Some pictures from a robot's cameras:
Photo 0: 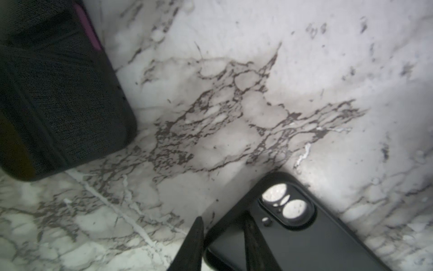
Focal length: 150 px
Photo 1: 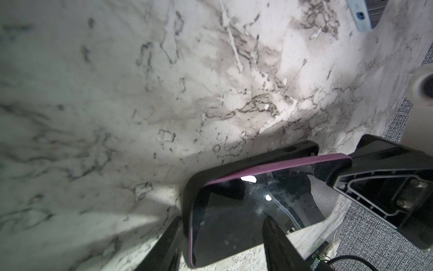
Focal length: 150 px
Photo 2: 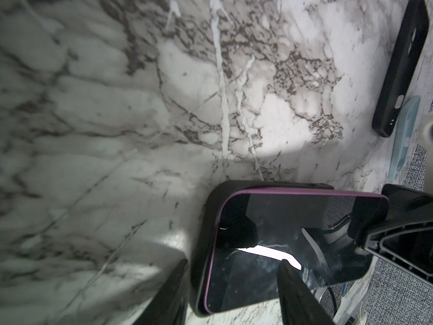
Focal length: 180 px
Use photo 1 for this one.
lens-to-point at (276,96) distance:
113 millimetres.
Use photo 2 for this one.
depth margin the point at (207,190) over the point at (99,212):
25 millimetres.
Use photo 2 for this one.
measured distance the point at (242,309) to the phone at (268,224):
83 millimetres.
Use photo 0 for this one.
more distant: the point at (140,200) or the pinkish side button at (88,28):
The point at (140,200).
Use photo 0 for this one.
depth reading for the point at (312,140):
86 millimetres.
